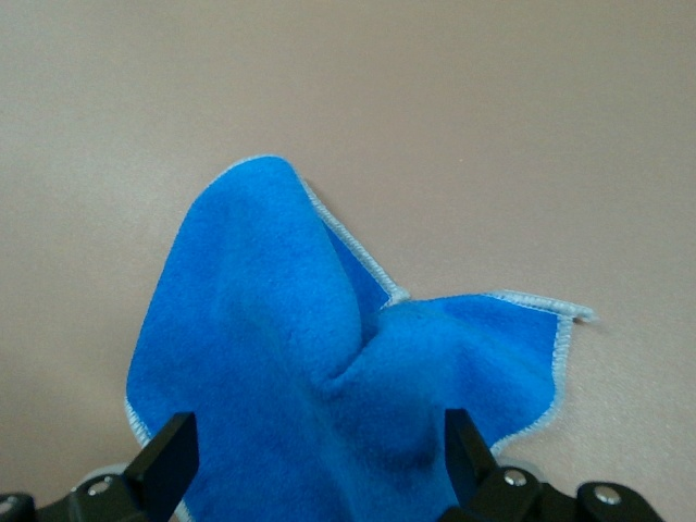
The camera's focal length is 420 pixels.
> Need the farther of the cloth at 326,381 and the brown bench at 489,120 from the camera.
brown bench
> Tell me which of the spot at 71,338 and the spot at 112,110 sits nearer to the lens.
spot at 71,338
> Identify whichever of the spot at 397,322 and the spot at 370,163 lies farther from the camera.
spot at 370,163
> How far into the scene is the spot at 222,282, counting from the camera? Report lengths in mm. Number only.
202
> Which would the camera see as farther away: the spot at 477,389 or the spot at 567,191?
spot at 567,191
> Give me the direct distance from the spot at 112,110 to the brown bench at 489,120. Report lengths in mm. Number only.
244
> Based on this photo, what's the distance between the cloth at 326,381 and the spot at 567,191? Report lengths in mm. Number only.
151
